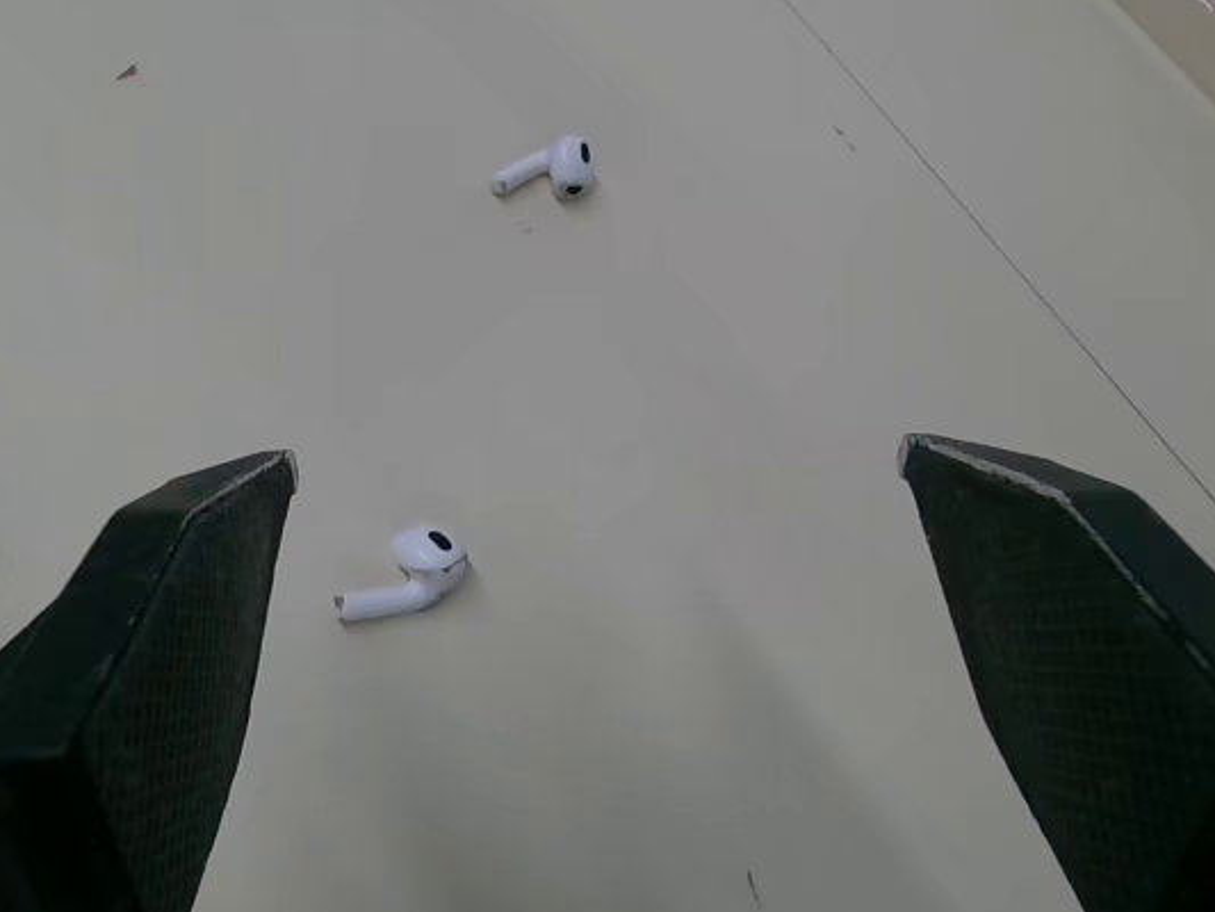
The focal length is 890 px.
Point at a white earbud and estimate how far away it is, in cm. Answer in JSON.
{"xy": [434, 564], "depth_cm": 19.1}
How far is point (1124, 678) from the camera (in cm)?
6.6
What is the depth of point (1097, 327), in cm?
28.5
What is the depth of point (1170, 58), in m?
0.361
